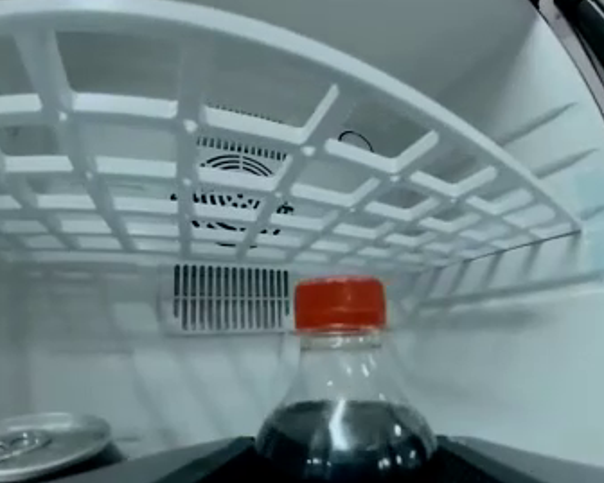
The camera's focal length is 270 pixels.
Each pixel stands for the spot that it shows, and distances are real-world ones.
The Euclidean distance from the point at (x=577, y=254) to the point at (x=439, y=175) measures 0.146 meters.
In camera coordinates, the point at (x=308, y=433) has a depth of 0.077 meters.
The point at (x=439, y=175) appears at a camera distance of 0.247 meters.
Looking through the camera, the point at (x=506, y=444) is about 0.131 meters away.
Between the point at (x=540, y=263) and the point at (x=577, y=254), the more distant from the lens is the point at (x=540, y=263).
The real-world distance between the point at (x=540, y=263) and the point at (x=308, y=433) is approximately 0.186 meters.
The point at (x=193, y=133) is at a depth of 0.076 meters.
